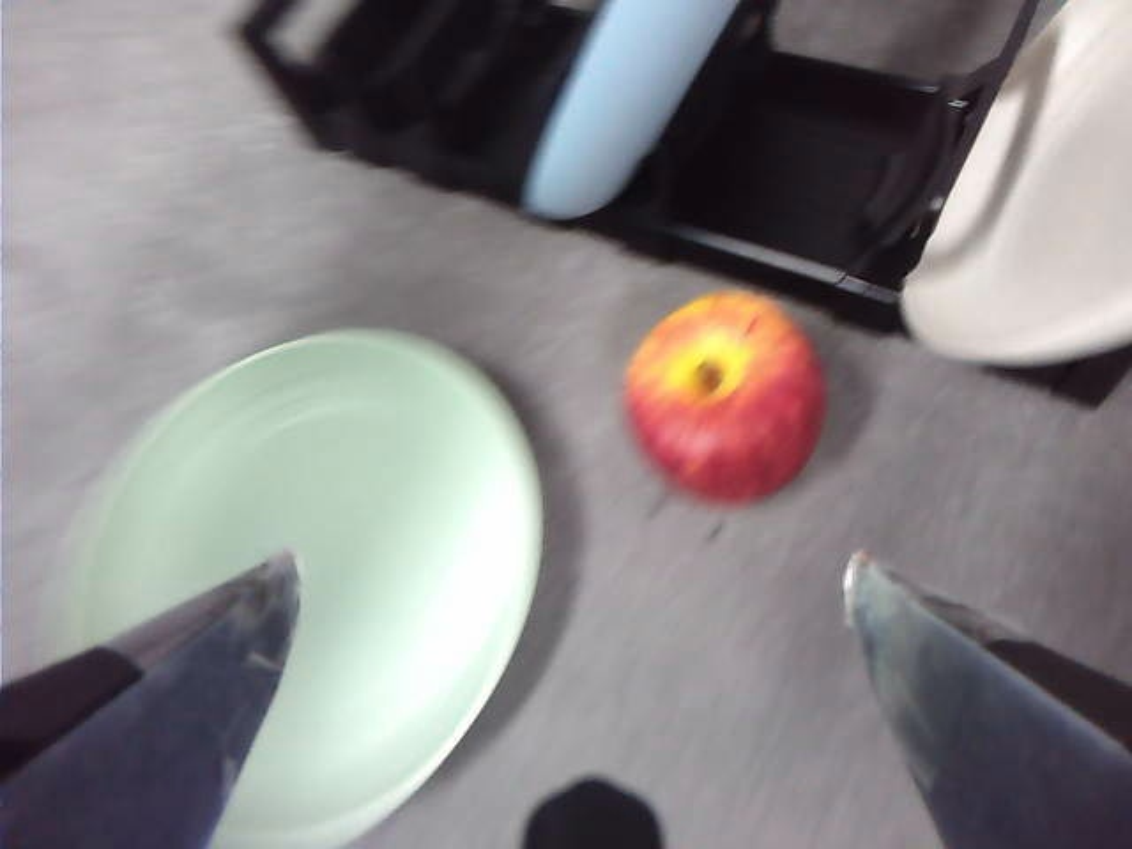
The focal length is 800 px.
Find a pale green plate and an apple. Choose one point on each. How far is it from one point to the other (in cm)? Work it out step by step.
Pale green plate: pixel (363, 451), depth ≈ 35.8 cm
Apple: pixel (726, 388), depth ≈ 26.5 cm
Gap in the image plane ≈ 14.8 cm
Depth gap = 35.8 - 26.5 = 9.3 cm
Straight-line distance = √(gap in the image plane² + depth gap²) = √(14.8² + 9.3²) = 17.5 cm
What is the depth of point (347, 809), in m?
0.29
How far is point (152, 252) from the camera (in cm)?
43.9
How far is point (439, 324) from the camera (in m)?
0.38
